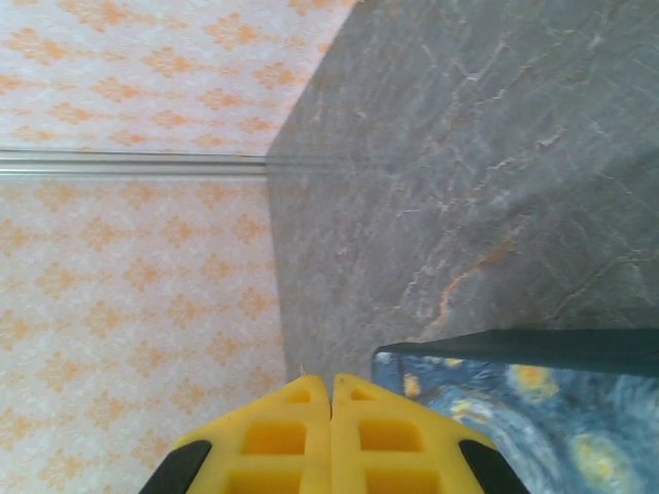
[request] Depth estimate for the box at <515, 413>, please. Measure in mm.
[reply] 122 millimetres
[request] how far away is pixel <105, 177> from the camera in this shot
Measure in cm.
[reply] 68.0 centimetres
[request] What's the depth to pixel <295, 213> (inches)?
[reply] 22.7 inches
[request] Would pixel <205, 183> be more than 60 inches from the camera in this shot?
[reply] no
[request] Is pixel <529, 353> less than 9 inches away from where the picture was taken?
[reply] yes
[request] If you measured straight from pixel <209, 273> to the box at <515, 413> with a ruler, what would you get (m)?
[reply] 0.662 metres
